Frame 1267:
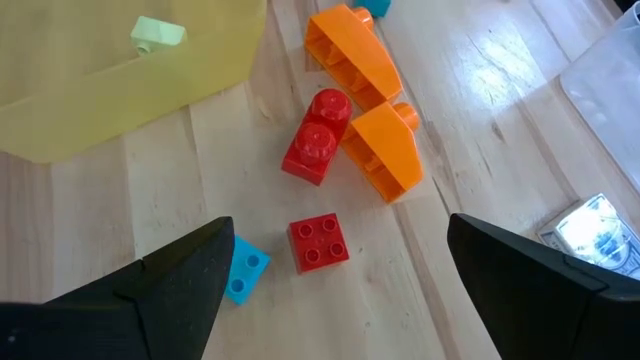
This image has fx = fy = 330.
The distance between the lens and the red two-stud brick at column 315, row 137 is 21.5 cm.
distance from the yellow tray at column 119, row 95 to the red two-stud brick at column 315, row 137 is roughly 12.1 cm
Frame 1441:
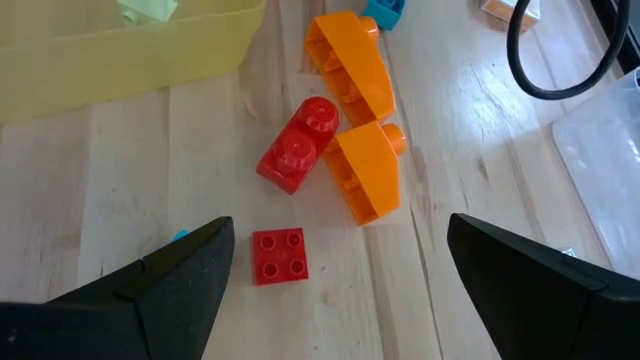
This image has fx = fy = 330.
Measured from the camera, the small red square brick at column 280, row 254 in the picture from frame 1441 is 19.7 cm away.
